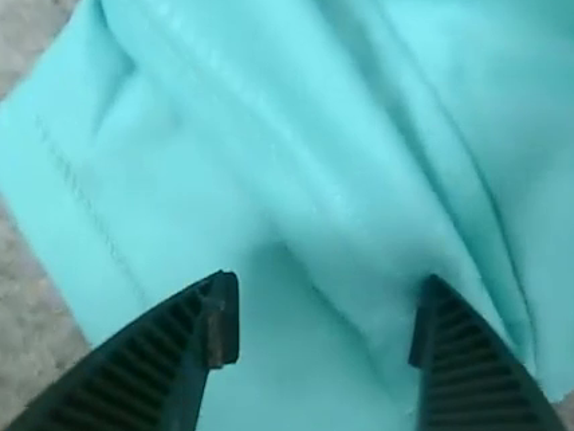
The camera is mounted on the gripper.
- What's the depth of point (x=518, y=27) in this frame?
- ~12.1 centimeters
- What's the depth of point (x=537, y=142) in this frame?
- ~12.9 centimeters
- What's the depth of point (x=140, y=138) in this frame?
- ~12.7 centimeters
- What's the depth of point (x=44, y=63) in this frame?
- ~12.0 centimeters
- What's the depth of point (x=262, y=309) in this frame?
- ~14.3 centimeters
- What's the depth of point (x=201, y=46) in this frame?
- ~11.9 centimeters
